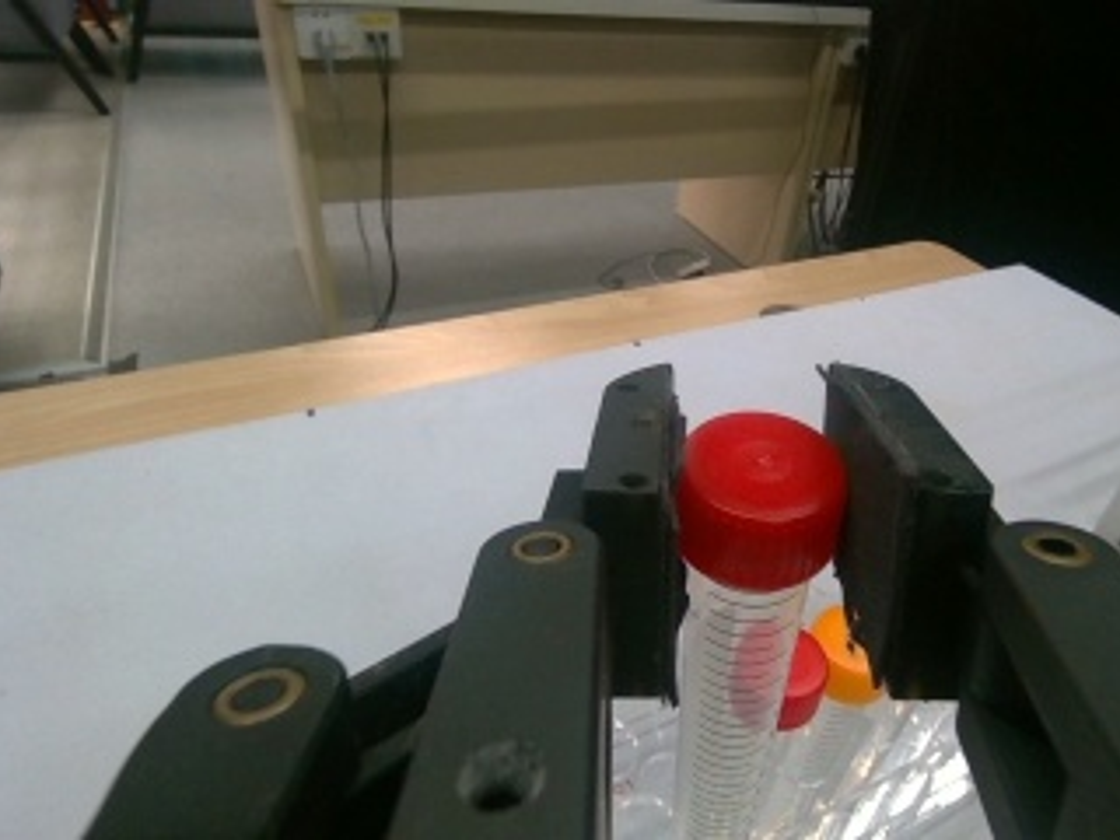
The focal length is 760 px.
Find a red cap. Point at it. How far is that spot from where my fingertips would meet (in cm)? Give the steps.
Where the fingertips would meet: pixel (738, 433), depth ≈ 11.2 cm
Red cap: pixel (761, 481), depth ≈ 9.6 cm
Ahead = object depth - fingertip depth = 9.6 - 11.2 = -1.6 cm
Right of the fingertips ≈ 0.1 cm
Down from the fingertips ≈ 0.6 cm
Distance = √(ahead² + right² + down²) = √((-1.6)² + 0.1² + 0.6²) = 1.7 cm
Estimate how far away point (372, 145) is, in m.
1.431
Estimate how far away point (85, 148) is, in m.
2.478
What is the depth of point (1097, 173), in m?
1.122
